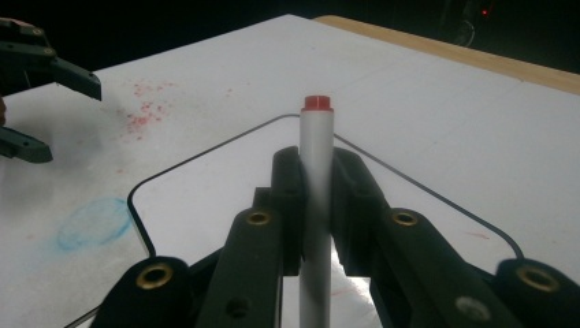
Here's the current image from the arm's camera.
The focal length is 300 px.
From the viewpoint of this photo, the faint blue smudge circle is 20 centimeters away.
The width across the faint blue smudge circle works out to 5 centimeters.
The camera is separated from the white marker by 9 centimeters.
